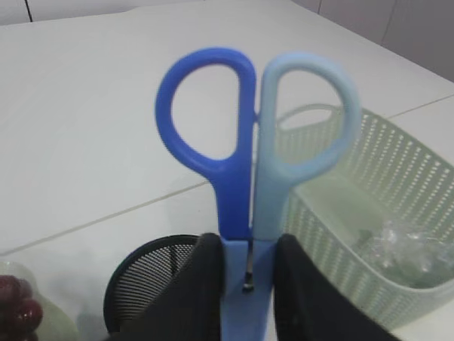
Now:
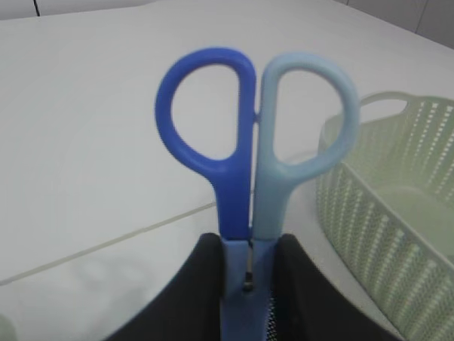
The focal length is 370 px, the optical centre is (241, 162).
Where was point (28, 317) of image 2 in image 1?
[37, 274]
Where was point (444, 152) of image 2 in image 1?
[363, 151]
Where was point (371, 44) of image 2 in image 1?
[330, 53]
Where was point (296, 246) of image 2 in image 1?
on the gripper
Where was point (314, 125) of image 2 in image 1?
hidden
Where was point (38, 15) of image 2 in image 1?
[31, 21]
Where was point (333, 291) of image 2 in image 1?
on the gripper
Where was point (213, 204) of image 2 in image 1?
[182, 192]
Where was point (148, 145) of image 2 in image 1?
[130, 143]
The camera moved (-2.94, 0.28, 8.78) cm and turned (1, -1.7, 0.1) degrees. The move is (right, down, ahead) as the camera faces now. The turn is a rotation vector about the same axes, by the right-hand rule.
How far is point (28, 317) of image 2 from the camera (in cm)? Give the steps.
In image 1: (37, 274)
Lens distortion: small
Corrected for the turn = (37, 274) rotated by (-1, 1.7, -0.1) degrees = (50, 280)
Parallax in y = 280 - 317 = -37 px
Pixels from centre = 280 - 162 = 118 px
Depth = (focal length * move down - pixels from centre * move ahead) / parallax = (370 * 0.28 - 118 * 8.78) / (-37) = (103.6 - 1036.04) / (-37) = -932.44 / (-37) = 25.2 cm
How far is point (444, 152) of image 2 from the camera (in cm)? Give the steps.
In image 1: (363, 151)
Lens distortion: small
Corrected for the turn = (363, 151) rotated by (-1, 1.7, -0.1) degrees = (375, 157)
Parallax in x = 375 - 444 = -69 px
Pixels from centre = 375 - 241 = 134 px
Depth = (focal length * move right - pixels from centre * move ahead) / parallax = (370 * (-2.94) - 134 * 8.78) / (-69) = (-1087.8 - 1176.52) / (-69) = -2264.32 / (-69) = 32.8 cm
